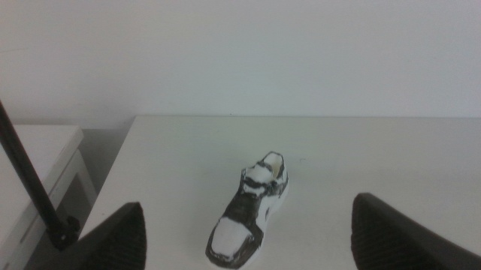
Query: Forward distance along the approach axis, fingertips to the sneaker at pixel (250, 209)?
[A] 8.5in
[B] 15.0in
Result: A
